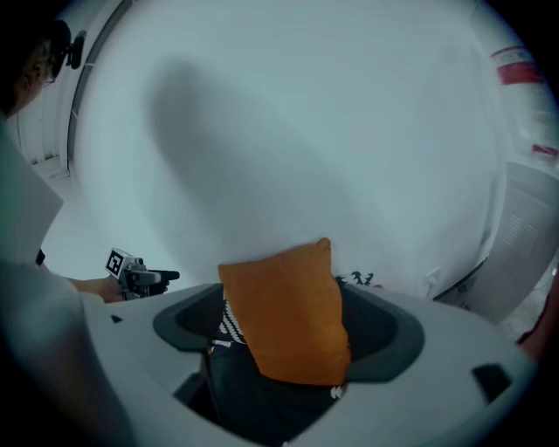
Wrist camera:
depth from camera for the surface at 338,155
roughly 252 millimetres
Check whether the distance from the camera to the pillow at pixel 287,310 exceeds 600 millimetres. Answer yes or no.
no
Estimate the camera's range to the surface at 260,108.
roughly 233 millimetres
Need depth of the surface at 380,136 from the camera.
roughly 215 millimetres
